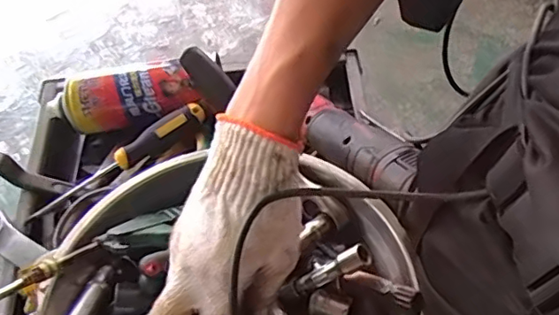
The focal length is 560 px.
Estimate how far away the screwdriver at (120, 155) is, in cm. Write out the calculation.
Edge pixels: (27, 220), (201, 105)
Actual size parallel to the image plane: about 19.9 cm
Size in the image = sqrt((201 - 27)^2 + (220 - 105)^2) = 209 px
Distance = focal length * actual size / size in the image = 560 * 19.9 / 209 = 53.3 cm
